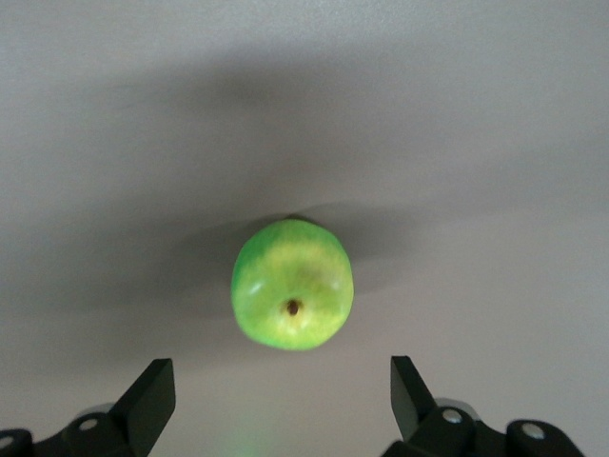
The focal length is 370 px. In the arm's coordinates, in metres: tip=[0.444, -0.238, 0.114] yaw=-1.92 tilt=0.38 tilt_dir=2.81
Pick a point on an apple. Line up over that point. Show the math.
Apple: at (292, 276)
Where the gripper would land: (285, 290)
Error right in the picture ~ 0.004 m
Error up in the picture ~ 0.008 m
Picture right, in the arm's axes = (cos(yaw), sin(yaw)) = (cos(-1.92), sin(-1.92)) = (-0.342, -0.940)
Picture up, in the arm's axes = (-sin(yaw), cos(yaw)) = (0.940, -0.342)
Move = error right * picture right + error up * picture up = 0.004 * (-0.342, -0.940) + 0.008 * (0.940, -0.342) = (0.006, -0.006) m
Target = tip + move = (0.444, -0.238) + (0.006, -0.006) = (0.450, -0.244) m
Distance to move = sqrt(0.006**2 + (-0.006)**2) = 0.008 m
Lined up to begin with (within 0.02 m)? 0.008 < 0.02, so yes
